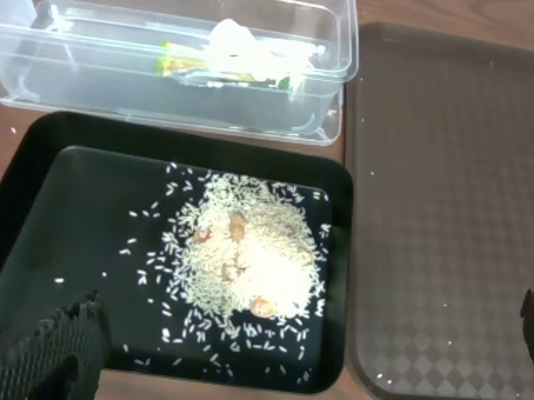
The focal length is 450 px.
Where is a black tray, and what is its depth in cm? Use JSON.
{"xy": [91, 171], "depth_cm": 38.8}
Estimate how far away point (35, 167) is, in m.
0.363
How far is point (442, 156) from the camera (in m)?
0.467
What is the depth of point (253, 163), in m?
0.403
